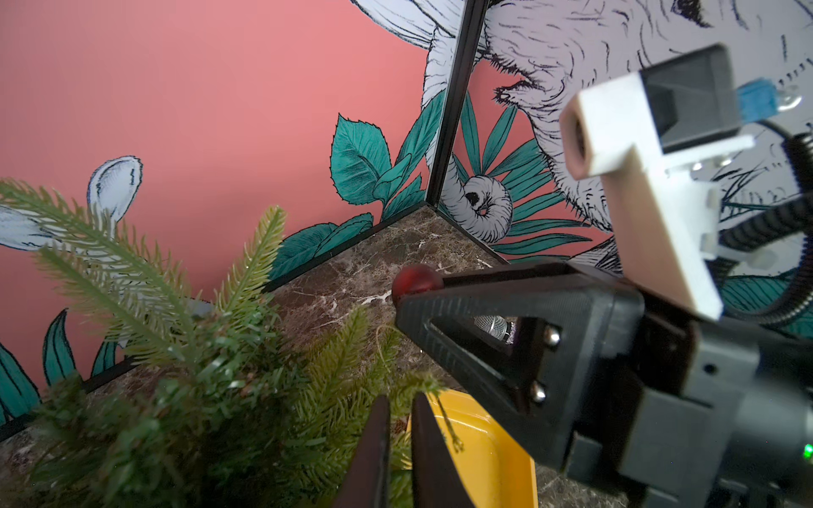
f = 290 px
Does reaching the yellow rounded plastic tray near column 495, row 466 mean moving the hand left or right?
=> right
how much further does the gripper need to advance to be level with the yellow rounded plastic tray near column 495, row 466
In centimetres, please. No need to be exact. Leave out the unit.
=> 16
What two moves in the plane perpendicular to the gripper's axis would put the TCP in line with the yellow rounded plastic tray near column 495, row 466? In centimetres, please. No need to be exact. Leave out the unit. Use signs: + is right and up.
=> (14, -35)
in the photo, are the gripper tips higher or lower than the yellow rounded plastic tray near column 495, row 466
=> higher
